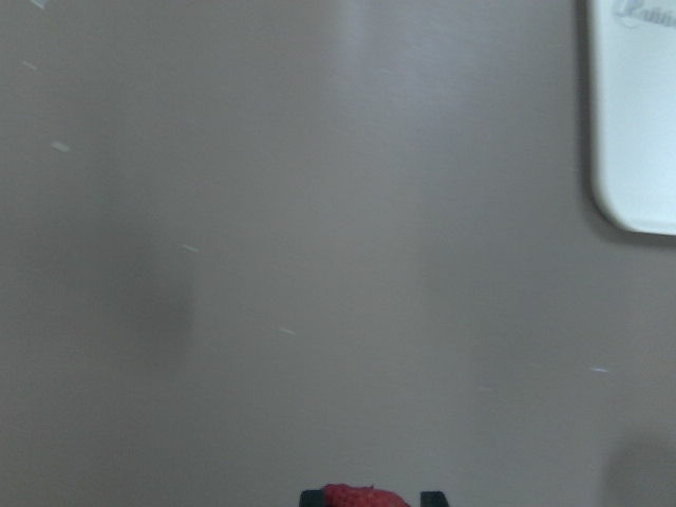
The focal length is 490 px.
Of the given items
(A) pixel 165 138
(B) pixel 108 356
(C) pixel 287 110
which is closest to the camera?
(B) pixel 108 356

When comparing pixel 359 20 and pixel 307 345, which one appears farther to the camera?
pixel 359 20

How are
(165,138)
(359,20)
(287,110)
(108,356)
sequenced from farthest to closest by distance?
(359,20)
(287,110)
(165,138)
(108,356)

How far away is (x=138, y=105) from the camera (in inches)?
10.01

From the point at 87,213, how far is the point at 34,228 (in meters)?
0.024

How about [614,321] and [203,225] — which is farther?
[614,321]

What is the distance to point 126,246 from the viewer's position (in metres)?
0.244

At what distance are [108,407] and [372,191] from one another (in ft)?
0.585

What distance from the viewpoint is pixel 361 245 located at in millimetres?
283

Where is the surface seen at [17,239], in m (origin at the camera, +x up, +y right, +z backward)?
(0.008, -0.151, -0.230)

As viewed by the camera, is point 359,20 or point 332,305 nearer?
point 332,305

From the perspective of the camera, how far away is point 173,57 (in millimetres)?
262

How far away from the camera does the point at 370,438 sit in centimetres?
27.1

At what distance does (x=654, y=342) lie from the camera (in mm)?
341

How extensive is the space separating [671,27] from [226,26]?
0.343 meters

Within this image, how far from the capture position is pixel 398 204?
11.53 inches

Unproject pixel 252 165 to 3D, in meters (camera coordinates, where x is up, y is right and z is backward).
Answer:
(0.050, -0.047, -0.269)

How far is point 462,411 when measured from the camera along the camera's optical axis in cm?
29.0

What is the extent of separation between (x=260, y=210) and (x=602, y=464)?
0.888 feet

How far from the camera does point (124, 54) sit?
255 millimetres

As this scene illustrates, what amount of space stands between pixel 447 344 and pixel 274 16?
217mm

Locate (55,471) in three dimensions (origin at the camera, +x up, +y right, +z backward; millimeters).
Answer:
(-98, -129, -223)

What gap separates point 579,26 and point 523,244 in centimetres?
17.1
